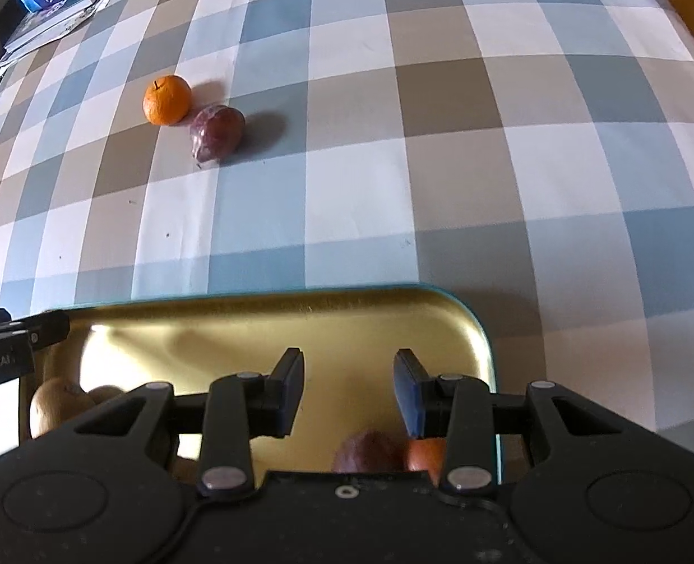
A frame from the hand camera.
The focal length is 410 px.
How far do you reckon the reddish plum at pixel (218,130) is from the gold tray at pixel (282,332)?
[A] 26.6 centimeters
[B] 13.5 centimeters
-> B
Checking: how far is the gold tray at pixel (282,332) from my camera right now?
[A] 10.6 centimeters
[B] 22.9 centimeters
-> B
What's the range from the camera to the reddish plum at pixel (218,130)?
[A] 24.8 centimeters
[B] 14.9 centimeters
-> A
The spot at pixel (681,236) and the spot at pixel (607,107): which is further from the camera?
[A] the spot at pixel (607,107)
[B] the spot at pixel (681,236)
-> A
